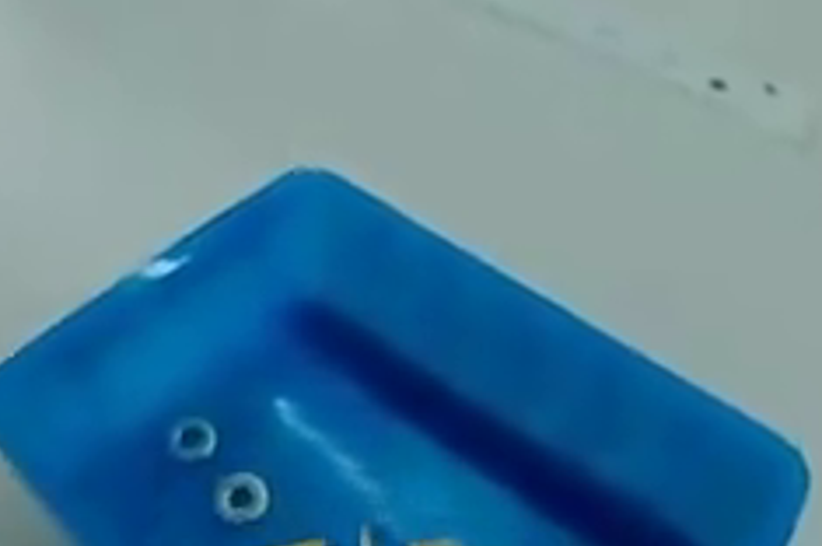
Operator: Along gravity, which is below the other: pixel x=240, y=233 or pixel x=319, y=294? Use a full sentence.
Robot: The one that's lower is pixel x=319, y=294.
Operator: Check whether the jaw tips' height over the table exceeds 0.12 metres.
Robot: no
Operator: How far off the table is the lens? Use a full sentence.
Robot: The lens's height over the table is 0.196 metres.
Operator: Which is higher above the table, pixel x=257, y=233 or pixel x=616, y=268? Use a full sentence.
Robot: Of pixel x=257, y=233 and pixel x=616, y=268, pixel x=257, y=233 is higher.
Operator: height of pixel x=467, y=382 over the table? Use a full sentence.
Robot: Pixel x=467, y=382 is 0.016 metres above the table.
